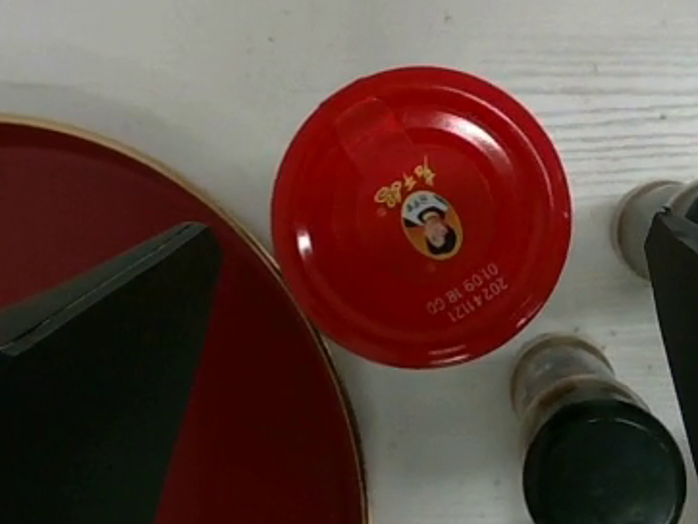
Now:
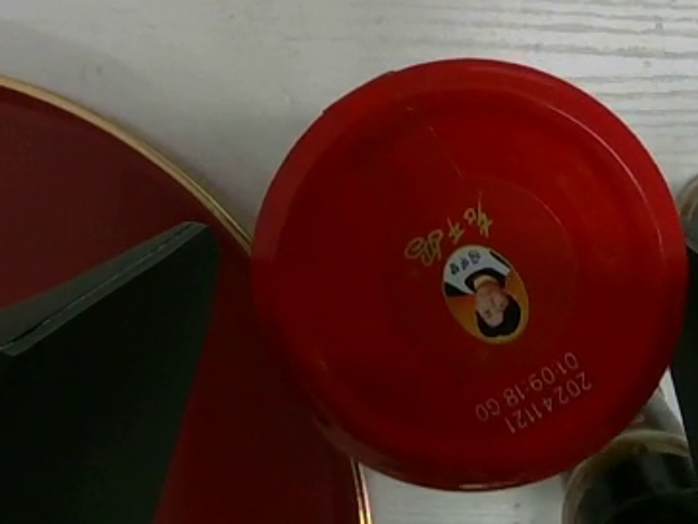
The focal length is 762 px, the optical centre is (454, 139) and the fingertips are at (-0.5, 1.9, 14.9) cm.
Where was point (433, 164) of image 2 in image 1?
[396, 136]
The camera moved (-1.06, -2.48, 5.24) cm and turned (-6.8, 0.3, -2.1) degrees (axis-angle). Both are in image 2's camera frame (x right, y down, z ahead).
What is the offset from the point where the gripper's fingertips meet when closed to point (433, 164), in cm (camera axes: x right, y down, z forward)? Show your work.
Match in image 1: (396, 136)
Lens distortion: small
With the camera's turn undone = (396, 136) rotated by (6.8, -0.3, 2.1) degrees = (393, 43)
Disparity in y = 43 - 164 = -121 px
Pixels from centre = 43 - 139 = -96 px
Depth = (focal length * move down - pixels from centre * move ahead) / disparity = (762 * (-2.48) - (-96) * 5.24) / (-121) = (-1889.76 - (-503.04)) / (-121) = -1386.72 / (-121) = 11.5 cm
Right of the camera = (x - centre x) * depth / focal length = (433 - 454) * 11.5 / 762 = -0.3 cm
Down from the camera = (y - centre y) * depth / focal length = (164 - 139) * 11.5 / 762 = 0.4 cm
Offset = (right, down, depth) - fingertips = (-0.3, 0.4, 11.5) - (-0.5, 1.9, 14.9) = (0.2, -1.5, -3.4) cm
Between the fingers? no
